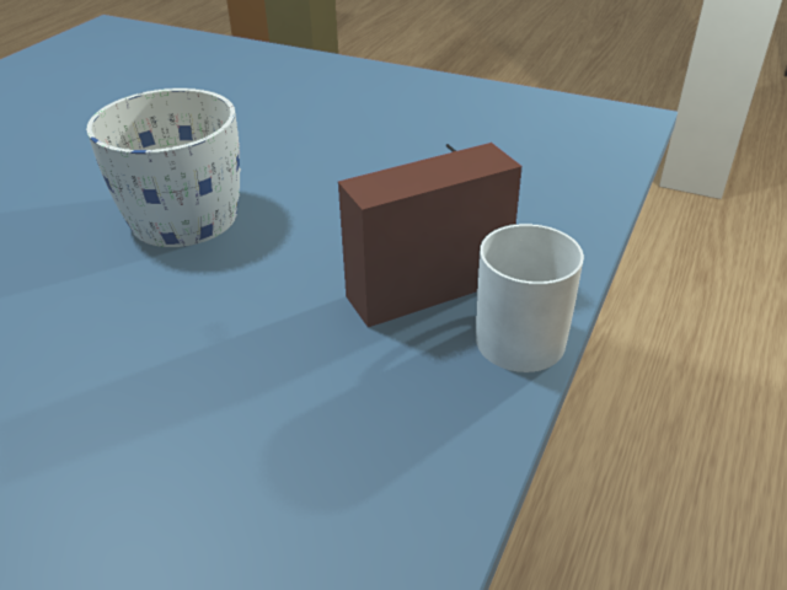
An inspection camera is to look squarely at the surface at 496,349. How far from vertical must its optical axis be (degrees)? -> 88 degrees
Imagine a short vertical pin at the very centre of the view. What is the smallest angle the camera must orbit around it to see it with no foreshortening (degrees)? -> 39 degrees
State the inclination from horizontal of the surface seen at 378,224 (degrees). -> 90 degrees
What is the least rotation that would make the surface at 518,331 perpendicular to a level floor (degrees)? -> 1 degree
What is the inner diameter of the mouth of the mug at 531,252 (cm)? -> 9 cm
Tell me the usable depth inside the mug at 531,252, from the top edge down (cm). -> 10 cm
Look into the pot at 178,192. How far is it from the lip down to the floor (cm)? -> 12 cm
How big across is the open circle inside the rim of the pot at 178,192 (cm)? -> 15 cm
